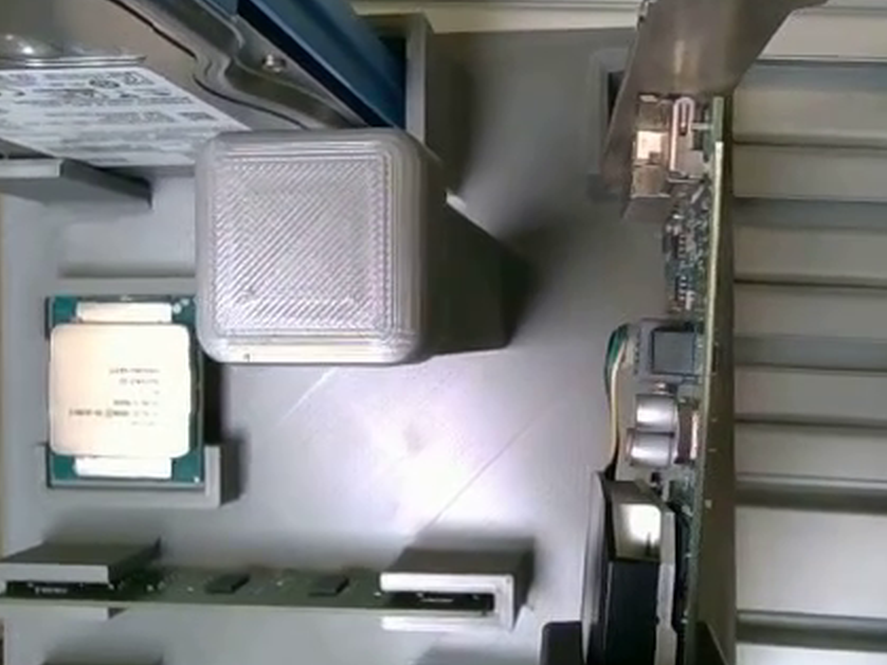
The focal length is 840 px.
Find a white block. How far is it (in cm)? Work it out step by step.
Position in the image: (314, 244)
Edges: (197, 247), (426, 247)
Apparent size = 426 - 197 = 229 px
Actual size ≈ 2.8 cm
Depth = focal length · actual size / apparent size = 840 · 2.8 / 229 = 10.3 cm
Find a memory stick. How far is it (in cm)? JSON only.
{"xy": [250, 583], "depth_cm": 23.7}
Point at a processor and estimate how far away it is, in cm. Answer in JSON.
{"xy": [125, 375], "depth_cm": 23.2}
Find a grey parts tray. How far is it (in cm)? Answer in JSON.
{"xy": [526, 456], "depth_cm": 23.9}
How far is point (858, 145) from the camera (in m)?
0.237
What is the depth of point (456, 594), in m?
0.220
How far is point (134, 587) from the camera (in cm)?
23.0
